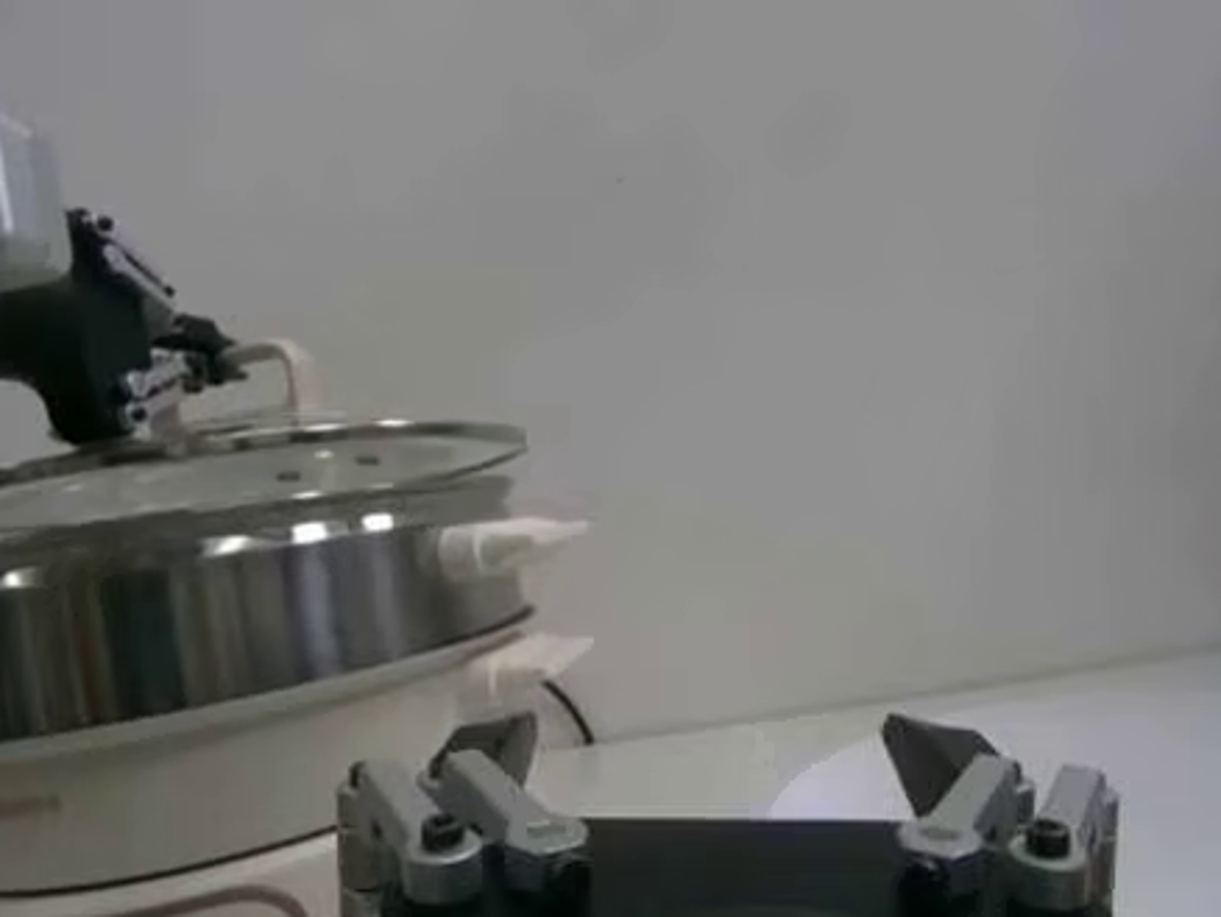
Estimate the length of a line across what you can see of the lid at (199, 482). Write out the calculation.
True size ≈ 3.0 cm
Endpoints: (195, 434), (203, 511)
Size in pixels = √((203 − 195)² + (511 − 434)²) = 77 px
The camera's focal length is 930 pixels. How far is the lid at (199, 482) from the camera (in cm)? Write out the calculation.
Depth = focal length × true size ÷ size in pixels = 930 × 3.0 ÷ 77 = 36.2 cm
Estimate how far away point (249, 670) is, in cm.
33.9
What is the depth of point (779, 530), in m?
0.752
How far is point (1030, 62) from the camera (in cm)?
71.9
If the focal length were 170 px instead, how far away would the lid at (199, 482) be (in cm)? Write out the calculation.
Depth = focal length × true size ÷ size in pixels = 170 × 3.0 ÷ 77 = 6.6 cm
